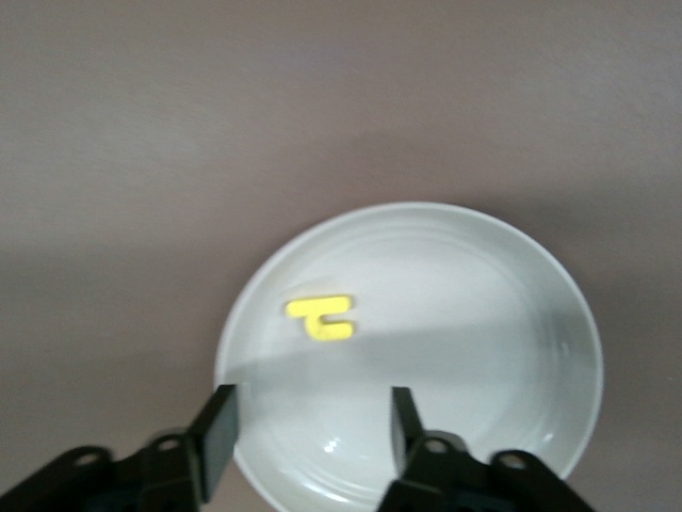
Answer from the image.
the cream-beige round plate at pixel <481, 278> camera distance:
21.6 cm
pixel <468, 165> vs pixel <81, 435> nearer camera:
pixel <468, 165>
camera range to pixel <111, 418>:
24.9 cm
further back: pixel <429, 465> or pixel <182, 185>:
pixel <182, 185>
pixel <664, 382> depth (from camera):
23.4 cm
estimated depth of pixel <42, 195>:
22.3 cm
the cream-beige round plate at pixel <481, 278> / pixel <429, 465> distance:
12.8 cm
